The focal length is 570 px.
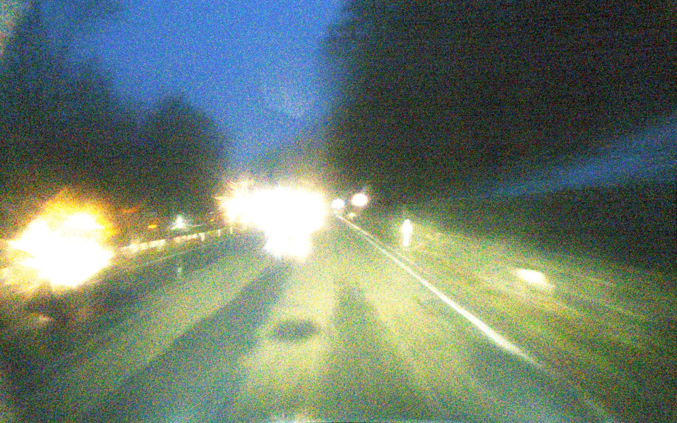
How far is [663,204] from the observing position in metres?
5.89

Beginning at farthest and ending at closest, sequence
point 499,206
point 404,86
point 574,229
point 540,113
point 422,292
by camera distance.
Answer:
point 404,86, point 540,113, point 499,206, point 422,292, point 574,229

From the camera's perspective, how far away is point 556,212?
8.61 metres

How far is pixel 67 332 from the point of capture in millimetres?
6914

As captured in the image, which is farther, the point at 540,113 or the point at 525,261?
the point at 540,113

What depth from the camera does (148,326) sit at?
7.50 meters

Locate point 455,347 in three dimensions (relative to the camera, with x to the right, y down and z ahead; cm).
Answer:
(125, 148, 635)

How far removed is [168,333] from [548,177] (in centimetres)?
800

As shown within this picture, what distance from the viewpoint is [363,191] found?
60.3 m

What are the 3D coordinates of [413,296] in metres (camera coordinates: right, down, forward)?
(1.21, 1.49, 10.01)

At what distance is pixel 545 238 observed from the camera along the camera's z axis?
29.0 feet

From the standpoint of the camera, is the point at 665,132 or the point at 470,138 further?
the point at 470,138

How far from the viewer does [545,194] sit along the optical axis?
361 inches

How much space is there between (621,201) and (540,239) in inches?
93.2

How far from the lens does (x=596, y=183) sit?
24.6 ft

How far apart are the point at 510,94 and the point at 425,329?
490 inches

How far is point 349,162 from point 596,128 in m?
47.3

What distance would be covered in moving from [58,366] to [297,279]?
6.92m

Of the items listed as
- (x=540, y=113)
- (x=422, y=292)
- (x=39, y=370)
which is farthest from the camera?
(x=540, y=113)

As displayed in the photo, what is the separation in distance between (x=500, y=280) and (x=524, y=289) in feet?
3.50

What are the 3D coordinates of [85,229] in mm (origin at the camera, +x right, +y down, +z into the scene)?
(-13862, 1091, 30579)

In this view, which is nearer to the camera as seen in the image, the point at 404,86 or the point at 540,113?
the point at 540,113

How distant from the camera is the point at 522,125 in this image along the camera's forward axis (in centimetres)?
1760
